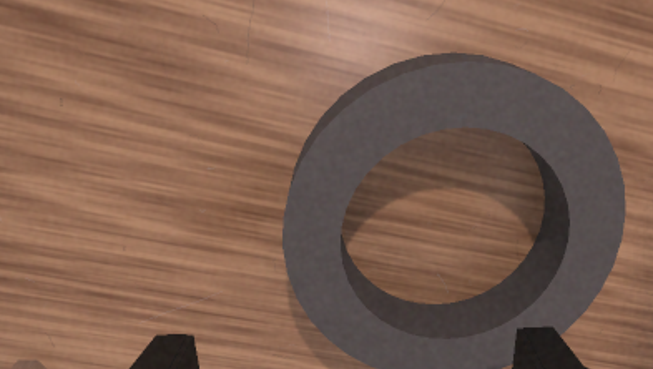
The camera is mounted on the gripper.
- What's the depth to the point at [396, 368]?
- 19.0 centimetres.
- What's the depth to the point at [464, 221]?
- 19.7 centimetres.
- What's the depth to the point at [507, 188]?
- 19.3 centimetres.
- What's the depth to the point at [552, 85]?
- 15.7 centimetres.
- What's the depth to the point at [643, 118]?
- 18.4 centimetres.
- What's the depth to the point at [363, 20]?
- 17.7 centimetres.
